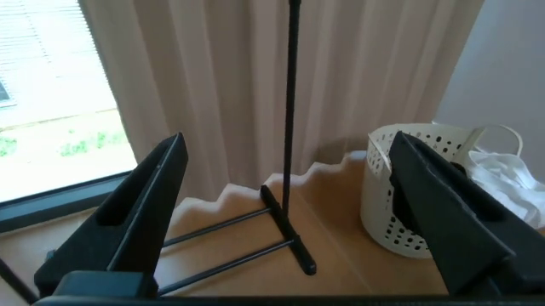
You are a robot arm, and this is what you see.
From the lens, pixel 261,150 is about 111 cm away.
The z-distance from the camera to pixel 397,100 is 128 cm.
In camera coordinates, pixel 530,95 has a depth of 108 cm.
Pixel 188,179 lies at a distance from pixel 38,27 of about 65 cm.
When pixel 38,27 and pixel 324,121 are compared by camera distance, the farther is pixel 324,121.
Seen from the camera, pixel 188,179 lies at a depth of 105 cm.
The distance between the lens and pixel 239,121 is 102 cm.
